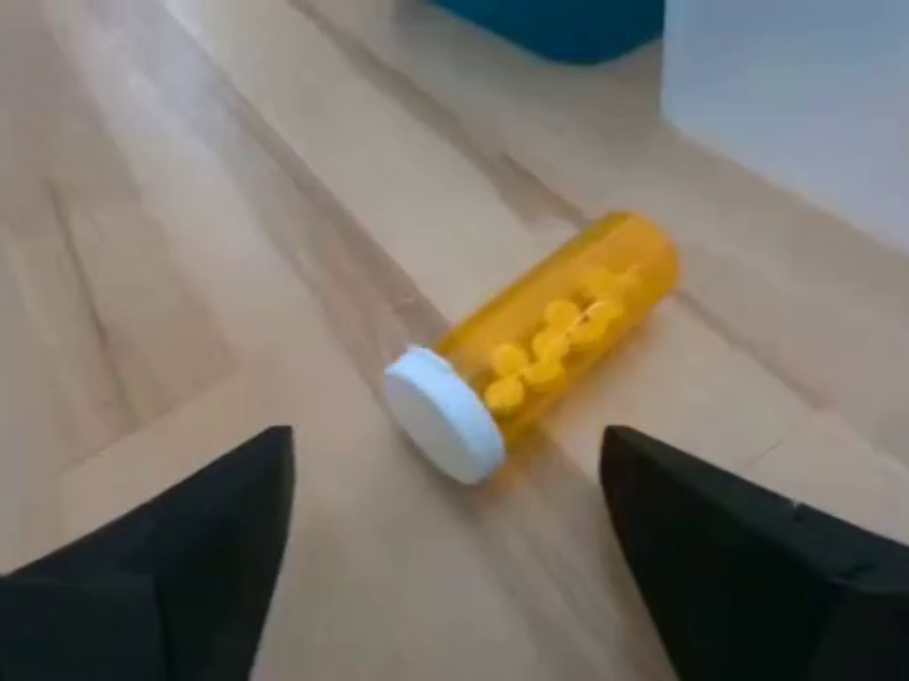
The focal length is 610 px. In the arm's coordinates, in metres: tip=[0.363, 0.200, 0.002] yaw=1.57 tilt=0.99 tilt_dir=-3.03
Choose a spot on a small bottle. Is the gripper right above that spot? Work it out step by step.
Small bottle: at (470, 390)
Where the gripper would land: (446, 446)
Gap right in the picture ≈ 0.005 m
Gap up in the picture ≈ 0.007 m
Picture right, in the arm's axes = (cos(yaw), sin(yaw)) = (cos(1.57), sin(1.57)) = (0.001, 1.000)
Picture up, in the arm's axes = (-sin(yaw), cos(yaw)) = (-1.000, 0.001)
Move = gap right * picture right + gap up * picture up = 0.005 * (0.001, 1.000) + 0.007 * (-1.000, 0.001) = (-0.007, 0.005) m
Target = tip + move = (0.363, 0.200) + (-0.007, 0.005) = (0.356, 0.205) m
Distance to move = sqrt((-0.007)^2 + 0.005^2) = 0.009 m
Lined up (within 0.02 m)? 0.009 < 0.02, so yes
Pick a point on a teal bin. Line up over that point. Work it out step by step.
Teal bin: at (580, 31)
Where the gripper would land: (446, 446)
Gap right in the picture ≈ 0.047 m
Gap up in the picture ≈ 0.135 m
Picture right, in the arm's axes = (cos(yaw), sin(yaw)) = (cos(1.57), sin(1.57)) = (0.001, 1.000)
Picture up, in the arm's axes = (-sin(yaw), cos(yaw)) = (-1.000, 0.001)
Move = gap right * picture right + gap up * picture up = 0.047 * (0.001, 1.000) + 0.135 * (-1.000, 0.001) = (-0.135, 0.047) m
Target = tip + move = (0.363, 0.200) + (-0.135, 0.047) = (0.228, 0.247) m
Distance to move = sqrt((-0.135)^2 + 0.047^2) = 0.143 m
Already lined up (within 0.02 m)? 0.143 >= 0.02, so no
